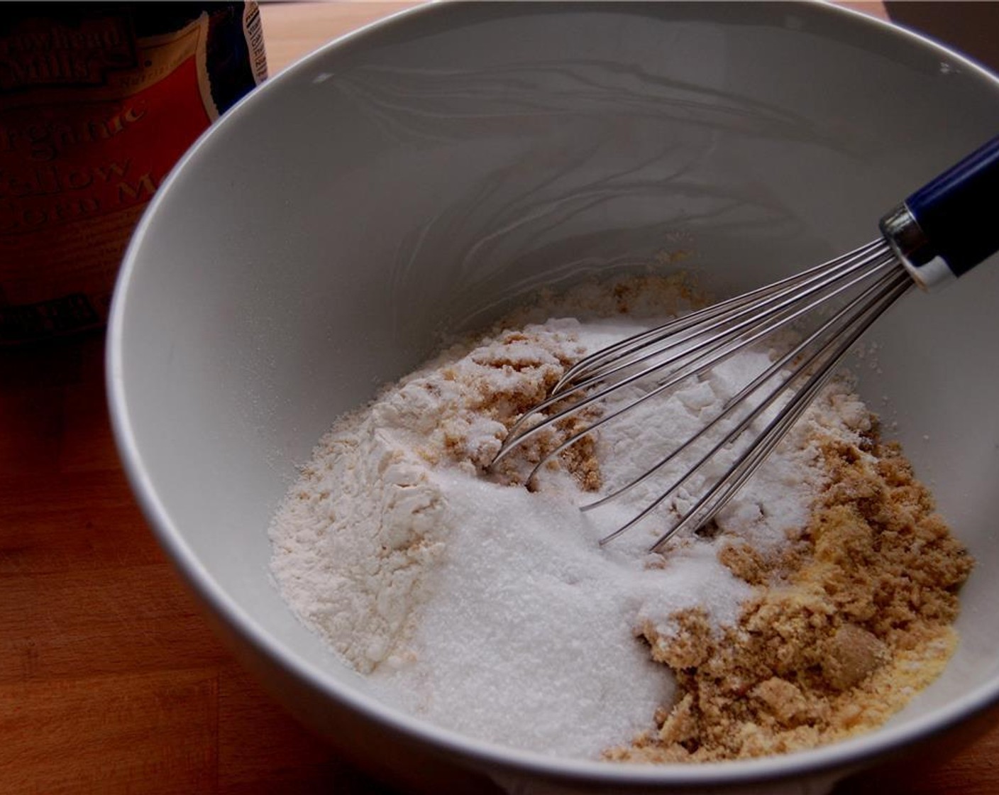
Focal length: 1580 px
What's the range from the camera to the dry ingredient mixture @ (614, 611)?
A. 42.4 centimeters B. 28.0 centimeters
A
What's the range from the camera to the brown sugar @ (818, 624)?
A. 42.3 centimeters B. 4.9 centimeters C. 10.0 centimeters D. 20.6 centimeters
A
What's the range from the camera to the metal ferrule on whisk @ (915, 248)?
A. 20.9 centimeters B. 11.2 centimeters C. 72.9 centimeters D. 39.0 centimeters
D
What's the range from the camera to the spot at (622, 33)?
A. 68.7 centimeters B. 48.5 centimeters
B
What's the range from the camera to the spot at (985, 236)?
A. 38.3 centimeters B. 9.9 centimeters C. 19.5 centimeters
A
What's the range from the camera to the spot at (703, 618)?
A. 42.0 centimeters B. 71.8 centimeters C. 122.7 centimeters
A
